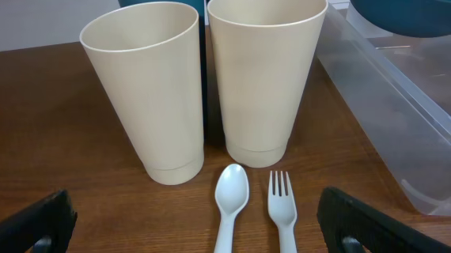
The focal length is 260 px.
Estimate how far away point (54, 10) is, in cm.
56.8
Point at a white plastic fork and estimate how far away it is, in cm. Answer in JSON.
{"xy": [281, 202], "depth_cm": 24.5}
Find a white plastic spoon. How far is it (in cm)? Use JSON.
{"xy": [232, 189], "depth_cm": 25.7}
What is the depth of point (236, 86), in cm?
21.6
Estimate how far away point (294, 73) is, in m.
0.20
